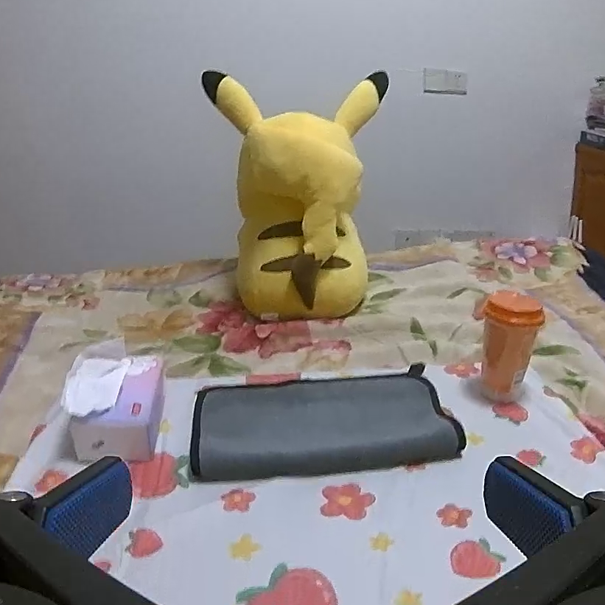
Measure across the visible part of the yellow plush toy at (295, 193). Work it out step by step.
Physical span ≈ 35.1 cm
Edges: (295, 112), (295, 318)
Apparent span = 318 - 112 = 206 px
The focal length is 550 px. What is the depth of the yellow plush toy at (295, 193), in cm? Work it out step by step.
Distance from the camera = focal length × physical span / apparent span = 550 × 35.1 / 206 = 93.7 cm
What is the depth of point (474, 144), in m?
1.855
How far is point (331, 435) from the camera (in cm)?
58.4
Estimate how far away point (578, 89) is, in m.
1.784
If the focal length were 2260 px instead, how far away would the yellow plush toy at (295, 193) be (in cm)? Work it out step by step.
Distance from the camera = focal length × physical span / apparent span = 2260 × 35.1 / 206 = 385.1 cm
